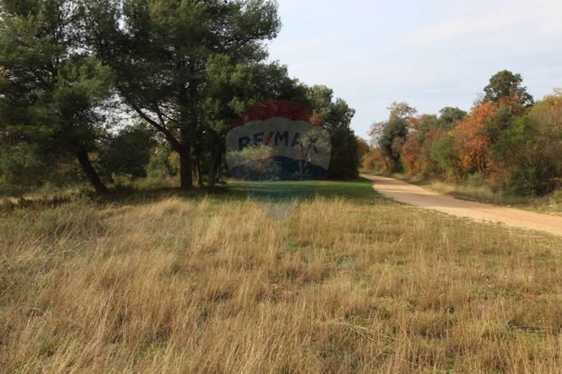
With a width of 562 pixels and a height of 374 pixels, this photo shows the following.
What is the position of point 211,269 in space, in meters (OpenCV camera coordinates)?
(-0.92, 1.10, 5.62)

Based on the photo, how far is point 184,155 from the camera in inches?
838

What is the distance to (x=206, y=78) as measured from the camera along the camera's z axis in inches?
723

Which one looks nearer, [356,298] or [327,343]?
[327,343]

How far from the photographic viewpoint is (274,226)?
8.82 metres

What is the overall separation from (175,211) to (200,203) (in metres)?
2.41

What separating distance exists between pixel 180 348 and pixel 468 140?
2909 cm

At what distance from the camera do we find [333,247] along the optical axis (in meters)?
7.52

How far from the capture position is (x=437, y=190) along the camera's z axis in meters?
29.2

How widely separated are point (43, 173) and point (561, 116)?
22712mm

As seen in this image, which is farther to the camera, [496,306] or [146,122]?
[146,122]

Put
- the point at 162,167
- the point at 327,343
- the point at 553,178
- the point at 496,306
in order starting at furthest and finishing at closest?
the point at 162,167 → the point at 553,178 → the point at 496,306 → the point at 327,343

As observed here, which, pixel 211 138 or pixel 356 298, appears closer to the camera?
pixel 356 298

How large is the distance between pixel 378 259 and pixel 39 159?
46.3 feet

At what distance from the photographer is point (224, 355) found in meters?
3.08

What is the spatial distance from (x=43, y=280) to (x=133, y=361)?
2348 mm

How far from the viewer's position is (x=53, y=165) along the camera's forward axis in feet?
56.1

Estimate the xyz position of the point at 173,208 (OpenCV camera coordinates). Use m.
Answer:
(-3.26, 0.63, 12.67)

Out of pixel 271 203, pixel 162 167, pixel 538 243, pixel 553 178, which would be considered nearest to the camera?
pixel 538 243

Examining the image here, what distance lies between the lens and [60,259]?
226 inches

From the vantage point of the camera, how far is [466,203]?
19.2 m

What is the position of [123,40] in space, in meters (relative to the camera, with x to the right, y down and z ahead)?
(-7.24, -6.72, 18.83)

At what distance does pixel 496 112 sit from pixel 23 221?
85.3 feet
